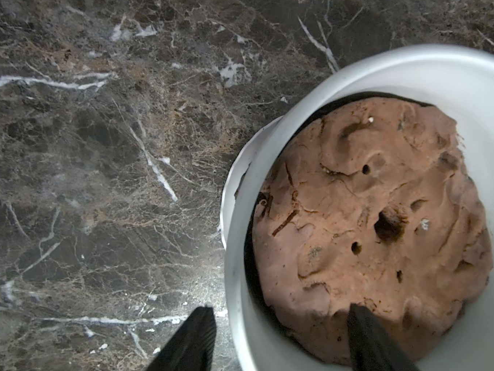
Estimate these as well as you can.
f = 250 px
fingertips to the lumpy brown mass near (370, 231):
86 millimetres
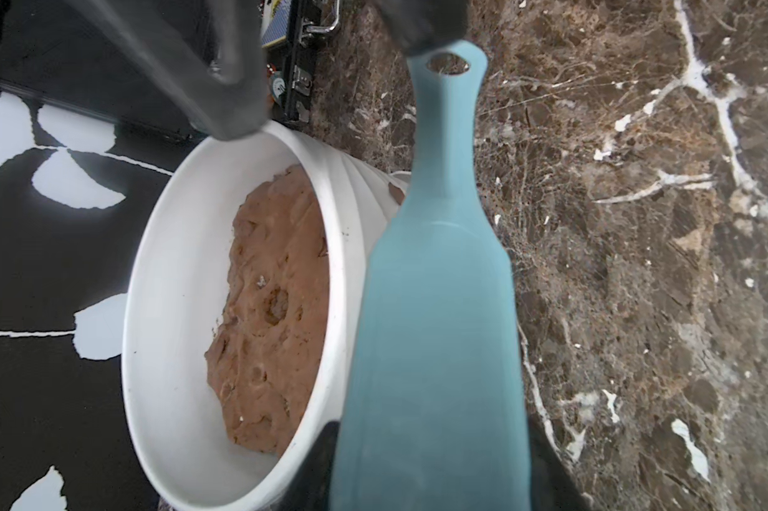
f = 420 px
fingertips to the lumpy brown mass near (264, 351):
215 millimetres
